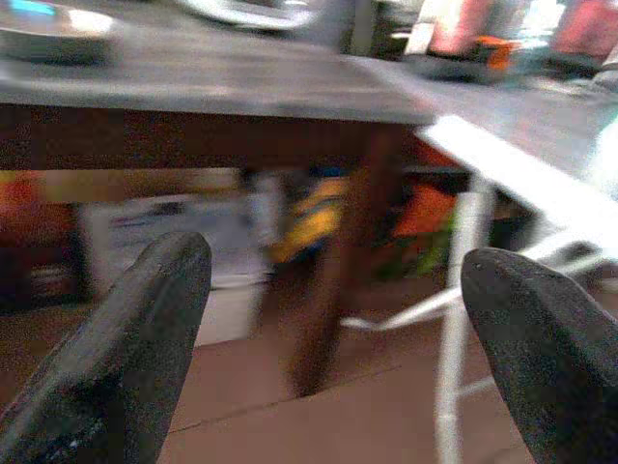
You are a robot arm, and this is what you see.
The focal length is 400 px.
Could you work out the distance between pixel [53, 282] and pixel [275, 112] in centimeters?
It's about 87.7 cm.
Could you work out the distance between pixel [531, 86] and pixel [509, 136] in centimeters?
It's about 43.0 cm.
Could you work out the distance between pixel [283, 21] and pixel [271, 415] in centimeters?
It's about 80.7 cm.
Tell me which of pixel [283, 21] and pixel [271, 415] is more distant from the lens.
Pixel [271, 415], by depth.
